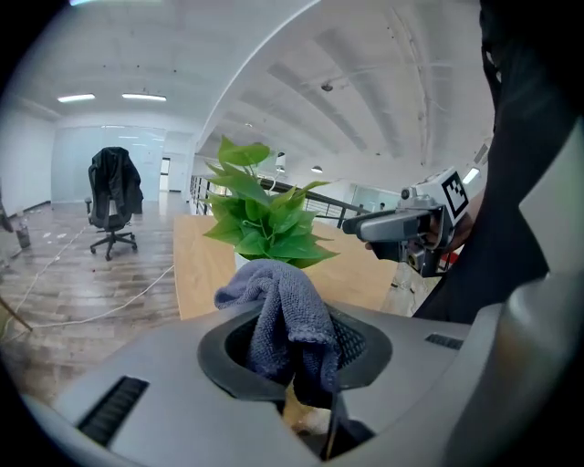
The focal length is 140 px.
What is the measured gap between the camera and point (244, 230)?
0.699 ft

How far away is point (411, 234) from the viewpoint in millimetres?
126

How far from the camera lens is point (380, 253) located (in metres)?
0.189

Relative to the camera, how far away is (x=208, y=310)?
19.1 centimetres

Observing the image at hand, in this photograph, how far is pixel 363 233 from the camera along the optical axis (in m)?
0.159

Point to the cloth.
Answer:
(277, 306)

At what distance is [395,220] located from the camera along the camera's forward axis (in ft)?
0.438
